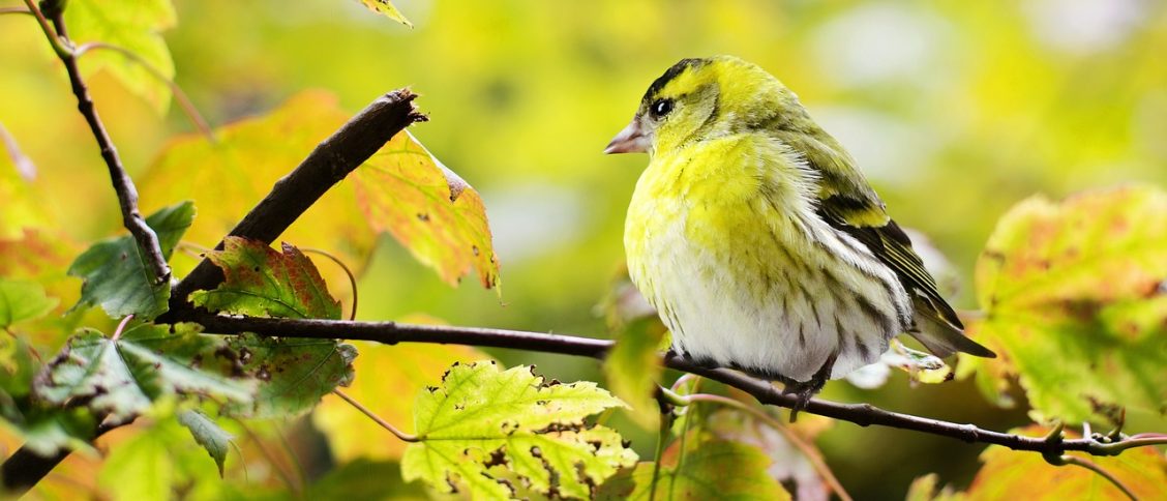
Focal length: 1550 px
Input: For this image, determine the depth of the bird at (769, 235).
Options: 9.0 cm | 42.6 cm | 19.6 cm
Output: 42.6 cm
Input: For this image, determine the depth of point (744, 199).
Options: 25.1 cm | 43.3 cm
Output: 43.3 cm
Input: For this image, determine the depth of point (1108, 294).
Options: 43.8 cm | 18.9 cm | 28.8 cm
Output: 43.8 cm
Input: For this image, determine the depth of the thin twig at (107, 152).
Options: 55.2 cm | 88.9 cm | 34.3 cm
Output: 34.3 cm
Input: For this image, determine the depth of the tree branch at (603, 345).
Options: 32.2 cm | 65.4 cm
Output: 32.2 cm
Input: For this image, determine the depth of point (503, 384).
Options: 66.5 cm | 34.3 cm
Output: 34.3 cm
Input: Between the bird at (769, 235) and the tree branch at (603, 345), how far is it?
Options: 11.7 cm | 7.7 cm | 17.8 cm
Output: 11.7 cm
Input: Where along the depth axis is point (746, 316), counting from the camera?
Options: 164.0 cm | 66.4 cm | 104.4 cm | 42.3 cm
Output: 42.3 cm
